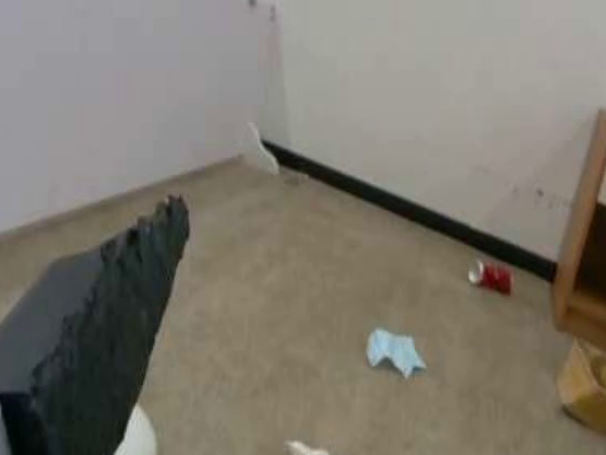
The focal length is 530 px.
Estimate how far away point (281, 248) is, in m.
1.32
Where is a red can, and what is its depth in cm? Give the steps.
Location: (484, 275)
Edge pixels: (469, 269), (511, 282)
Size in pixels = √((511 − 469)² + (282 − 269)²) = 44 px
True size ≈ 11.8 cm
Distance = focal length × true size / size in pixels = 530 × 11.8 / 44 = 142.1 cm
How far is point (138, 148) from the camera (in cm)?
129.0
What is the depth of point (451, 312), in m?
1.30
